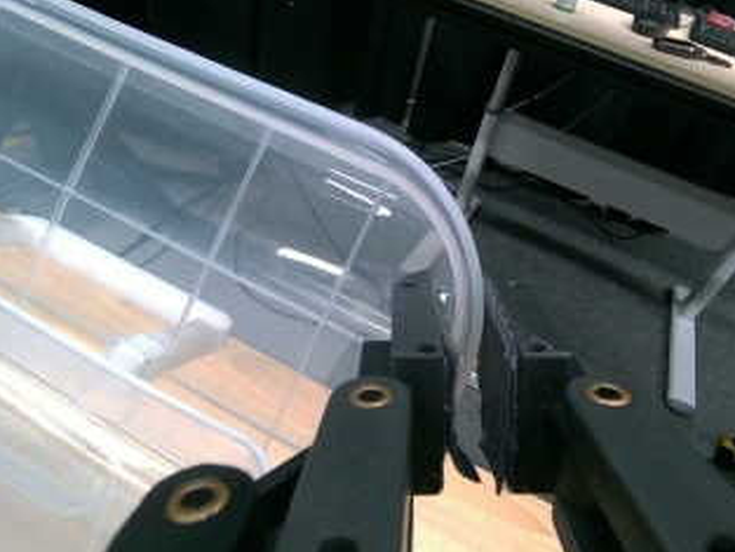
Input: Quick one: depth of the surface at column 722, row 337?
A) 0.79 m
B) 1.44 m
Output: B
Input: How far away from the viewer does the desk leg located at column 693, row 301 sit?
A) 0.34 m
B) 0.69 m
C) 1.39 m
Output: C
Input: Camera-to-surface at column 663, row 57 range?
A) 0.39 m
B) 0.56 m
C) 0.81 m
D) 0.27 m
Output: C
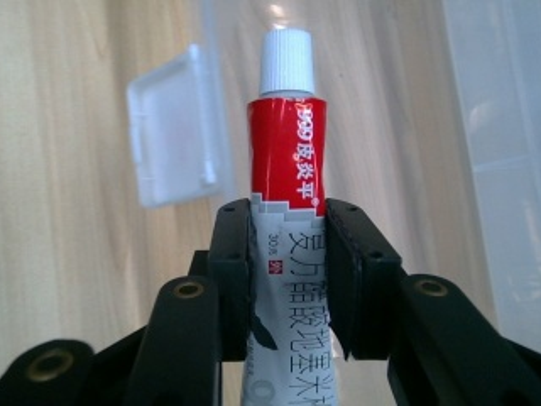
Input: Quick one: depth of the tube located at column 288, row 170?
A) 0.06 m
B) 0.09 m
C) 0.14 m
D) 0.04 m
Output: B
Input: How far away from the viewer does the surface at column 499, row 176 sit?
A) 0.16 m
B) 0.32 m
C) 0.63 m
D) 0.08 m
Output: B
Input: Camera-to-surface at column 129, row 269 range?
A) 0.13 m
B) 0.23 m
Output: B
